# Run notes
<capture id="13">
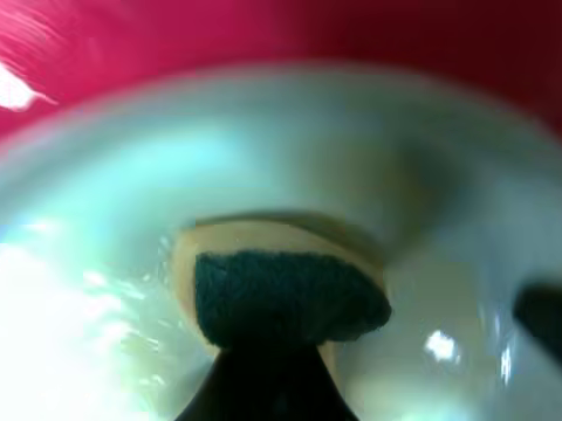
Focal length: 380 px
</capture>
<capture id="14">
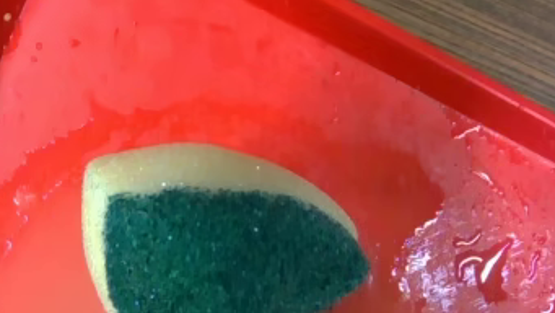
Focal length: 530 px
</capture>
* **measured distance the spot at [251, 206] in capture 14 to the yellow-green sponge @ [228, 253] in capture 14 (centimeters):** 0.8
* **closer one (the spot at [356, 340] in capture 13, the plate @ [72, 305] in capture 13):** plate @ [72, 305] in capture 13
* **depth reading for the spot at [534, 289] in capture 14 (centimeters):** 26.0
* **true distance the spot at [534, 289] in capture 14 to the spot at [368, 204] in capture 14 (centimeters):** 9.4
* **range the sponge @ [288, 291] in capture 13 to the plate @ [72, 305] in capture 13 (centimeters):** 4.8
